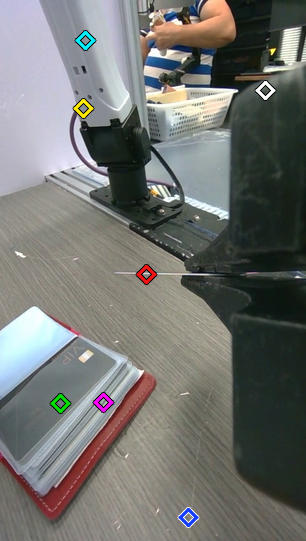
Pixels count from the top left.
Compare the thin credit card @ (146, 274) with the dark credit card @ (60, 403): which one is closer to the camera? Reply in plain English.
Measured from the camera, the closer of the thin credit card @ (146, 274) and the dark credit card @ (60, 403) is the dark credit card.
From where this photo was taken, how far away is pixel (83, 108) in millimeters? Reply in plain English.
In this image, the depth of pixel (83, 108) is roughly 360 mm.
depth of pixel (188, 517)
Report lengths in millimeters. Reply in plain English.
From the lens, pixel (188, 517) is about 151 mm away.
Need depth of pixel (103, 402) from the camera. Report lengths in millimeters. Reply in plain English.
From the viewpoint of this photo, pixel (103, 402) is 192 mm away.
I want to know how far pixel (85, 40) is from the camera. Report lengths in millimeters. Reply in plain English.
The distance from the camera to pixel (85, 40) is 298 mm.
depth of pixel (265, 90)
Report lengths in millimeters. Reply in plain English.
The depth of pixel (265, 90) is 32 mm.
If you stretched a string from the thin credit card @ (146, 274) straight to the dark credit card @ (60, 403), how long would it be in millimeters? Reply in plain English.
The thin credit card @ (146, 274) and the dark credit card @ (60, 403) are 174 mm apart.
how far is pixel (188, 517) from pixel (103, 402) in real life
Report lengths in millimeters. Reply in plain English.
From pixel (103, 402) to pixel (188, 517) it is 82 mm.
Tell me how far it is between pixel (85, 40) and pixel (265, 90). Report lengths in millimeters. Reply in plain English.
In the real scene, pixel (85, 40) and pixel (265, 90) are separated by 364 mm, point to point.
